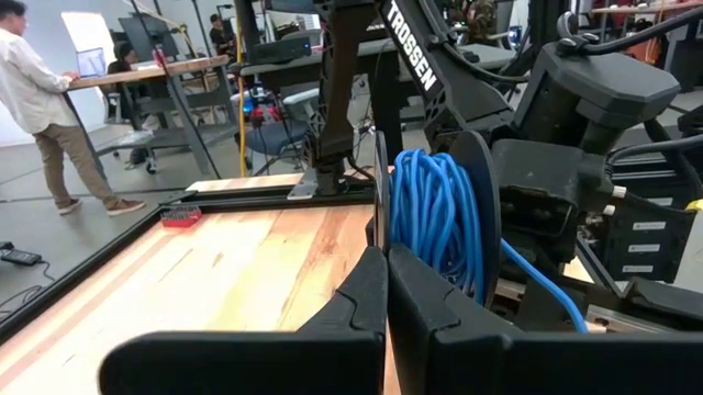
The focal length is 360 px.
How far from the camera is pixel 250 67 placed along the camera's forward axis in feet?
3.26

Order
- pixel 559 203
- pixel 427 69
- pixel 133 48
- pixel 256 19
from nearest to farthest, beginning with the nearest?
1. pixel 559 203
2. pixel 427 69
3. pixel 256 19
4. pixel 133 48

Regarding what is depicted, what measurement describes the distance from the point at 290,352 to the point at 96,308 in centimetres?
60.0

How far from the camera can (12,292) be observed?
198.7cm

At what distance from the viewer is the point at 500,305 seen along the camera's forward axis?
0.20 m

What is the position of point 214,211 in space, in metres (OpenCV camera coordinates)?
(-0.286, 0.021, 0.729)

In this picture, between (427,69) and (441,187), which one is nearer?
(441,187)

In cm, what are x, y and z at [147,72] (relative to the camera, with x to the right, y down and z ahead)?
(-150.0, -93.0, 255.8)

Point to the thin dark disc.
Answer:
(381, 221)

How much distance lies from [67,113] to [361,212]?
2.93 metres

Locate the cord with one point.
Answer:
(431,214)

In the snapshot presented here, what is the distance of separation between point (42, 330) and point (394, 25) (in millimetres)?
583

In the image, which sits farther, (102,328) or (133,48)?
(133,48)

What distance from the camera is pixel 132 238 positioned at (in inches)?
26.23

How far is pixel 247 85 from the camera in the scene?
1077 millimetres

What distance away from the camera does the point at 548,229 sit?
7.55 inches

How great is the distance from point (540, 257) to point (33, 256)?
9.996 feet

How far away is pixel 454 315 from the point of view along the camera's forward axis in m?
0.06

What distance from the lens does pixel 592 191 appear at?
18.7 cm
